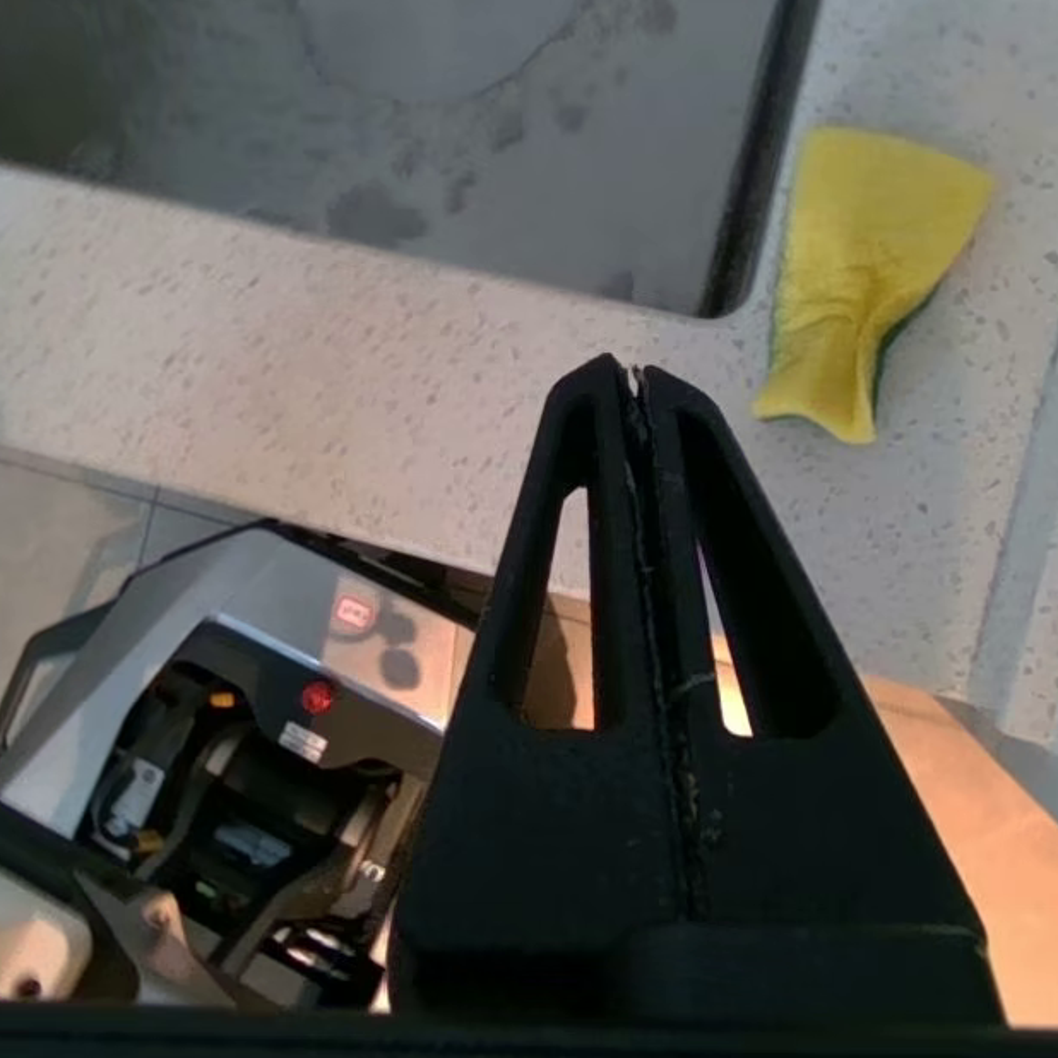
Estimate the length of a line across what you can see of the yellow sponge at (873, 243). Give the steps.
Actual span ≈ 9.7 cm
Opposite edges: (820, 426), (904, 141)
Span in the image = √((904 - 820)² + (426 - 141)²) = 297 px
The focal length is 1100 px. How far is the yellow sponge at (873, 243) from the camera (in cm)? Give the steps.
Depth = focal length · actual span / span in the image = 1100 · 9.7 / 297 = 35.9 cm
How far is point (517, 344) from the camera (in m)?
0.390
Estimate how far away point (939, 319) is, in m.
0.369
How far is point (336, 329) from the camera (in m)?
0.399
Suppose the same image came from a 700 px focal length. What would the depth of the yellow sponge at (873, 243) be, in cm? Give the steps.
Depth = focal length · actual span / span in the image = 700 · 9.7 / 297 = 22.9 cm
